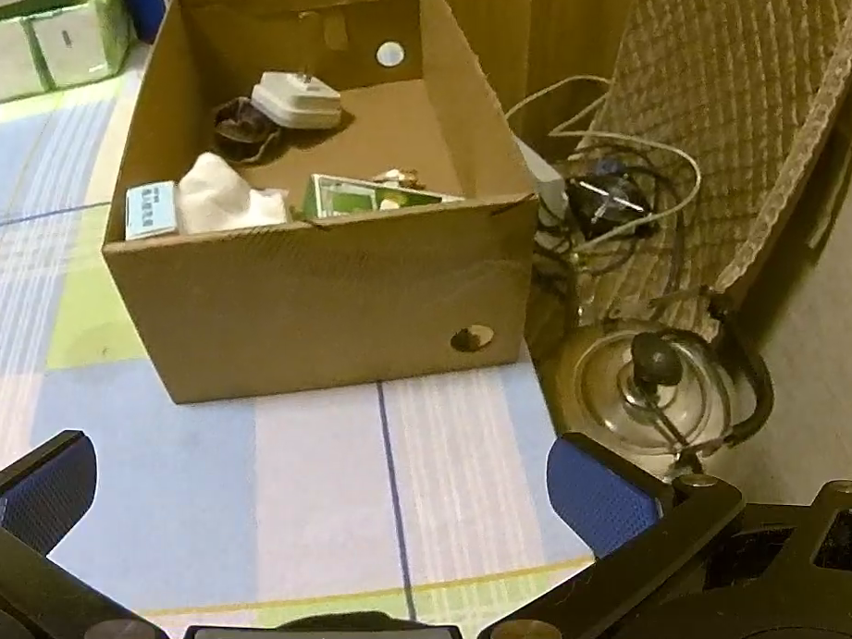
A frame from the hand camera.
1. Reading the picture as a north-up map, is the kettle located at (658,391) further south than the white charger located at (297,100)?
yes
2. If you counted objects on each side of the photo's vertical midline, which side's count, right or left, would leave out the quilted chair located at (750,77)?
left
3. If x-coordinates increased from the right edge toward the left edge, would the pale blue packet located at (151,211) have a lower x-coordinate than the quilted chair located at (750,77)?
no
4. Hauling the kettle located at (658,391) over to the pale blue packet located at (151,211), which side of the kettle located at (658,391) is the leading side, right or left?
left
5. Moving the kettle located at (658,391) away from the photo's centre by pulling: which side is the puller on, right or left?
right
